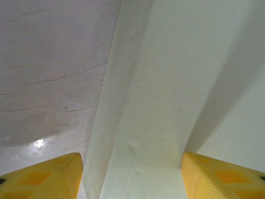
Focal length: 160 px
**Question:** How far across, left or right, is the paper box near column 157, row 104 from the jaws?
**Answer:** right by 1.2 centimetres

